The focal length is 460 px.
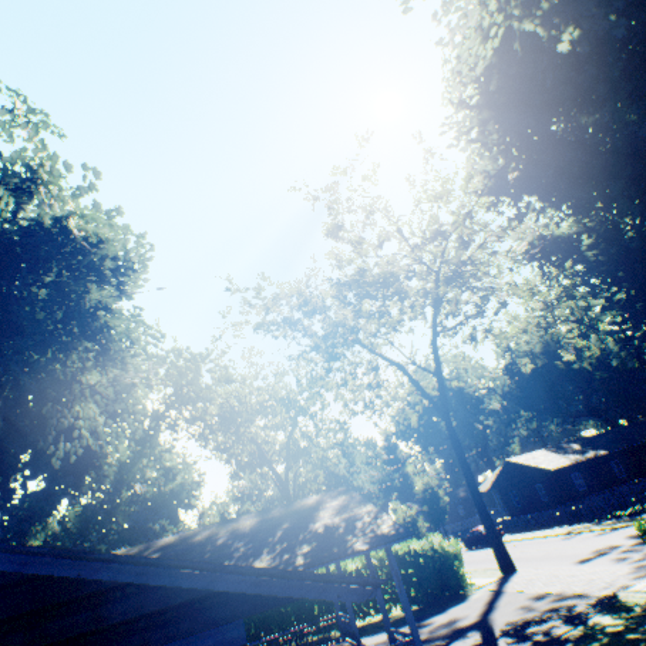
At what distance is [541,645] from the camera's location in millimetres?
14273

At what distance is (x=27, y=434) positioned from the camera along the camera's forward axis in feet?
70.7

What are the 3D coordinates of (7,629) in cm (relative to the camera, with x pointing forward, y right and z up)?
(424, -289, -278)

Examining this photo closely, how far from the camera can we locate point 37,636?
4.27m

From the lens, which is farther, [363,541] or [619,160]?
[619,160]

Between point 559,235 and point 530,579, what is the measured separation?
73.7 feet

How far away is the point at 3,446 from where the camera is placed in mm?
22616

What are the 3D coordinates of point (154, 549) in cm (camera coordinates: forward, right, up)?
(1680, -614, -808)

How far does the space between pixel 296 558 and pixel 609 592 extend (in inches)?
457

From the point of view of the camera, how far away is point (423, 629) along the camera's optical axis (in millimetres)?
20334

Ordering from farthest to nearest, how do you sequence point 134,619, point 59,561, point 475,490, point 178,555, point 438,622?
point 475,490, point 438,622, point 178,555, point 134,619, point 59,561

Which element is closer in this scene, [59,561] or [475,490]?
[59,561]

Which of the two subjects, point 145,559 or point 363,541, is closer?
point 145,559

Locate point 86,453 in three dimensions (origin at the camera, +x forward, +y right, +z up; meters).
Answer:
(24.19, -12.70, -6.83)

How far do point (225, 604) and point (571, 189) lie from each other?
2688 cm

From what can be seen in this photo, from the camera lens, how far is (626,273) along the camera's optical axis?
25.1 m

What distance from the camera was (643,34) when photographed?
16121 mm

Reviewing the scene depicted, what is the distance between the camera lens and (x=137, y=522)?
3171 inches

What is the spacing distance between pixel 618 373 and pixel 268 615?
5648 centimetres

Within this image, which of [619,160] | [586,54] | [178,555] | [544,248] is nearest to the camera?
[178,555]

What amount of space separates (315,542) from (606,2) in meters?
22.4

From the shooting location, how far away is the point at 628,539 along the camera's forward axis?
2658 centimetres

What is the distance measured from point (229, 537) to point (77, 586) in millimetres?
13299
